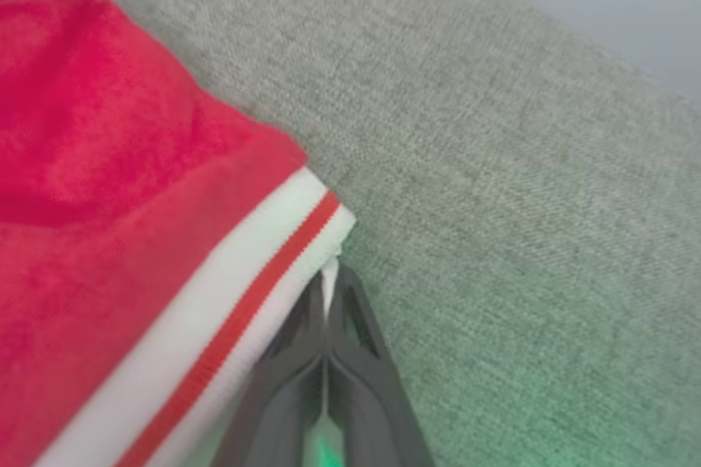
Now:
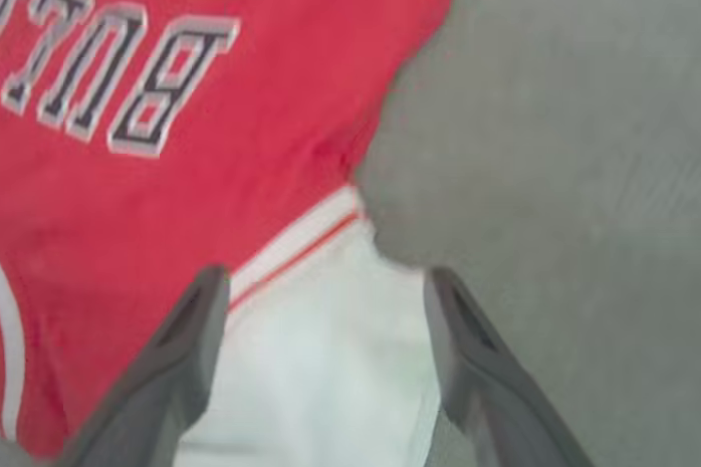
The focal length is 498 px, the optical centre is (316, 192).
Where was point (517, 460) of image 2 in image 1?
on the gripper
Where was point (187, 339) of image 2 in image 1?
on the gripper
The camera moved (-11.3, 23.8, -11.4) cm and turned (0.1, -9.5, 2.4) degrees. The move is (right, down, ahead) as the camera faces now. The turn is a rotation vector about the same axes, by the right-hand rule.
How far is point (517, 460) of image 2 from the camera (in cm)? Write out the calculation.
Same point in image 1: it moves with the camera, so can't triangulate
Depth ≈ 6.4 cm
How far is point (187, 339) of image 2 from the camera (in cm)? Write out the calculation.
Same point in image 1: it moves with the camera, so can't triangulate
Depth ≈ 8.3 cm
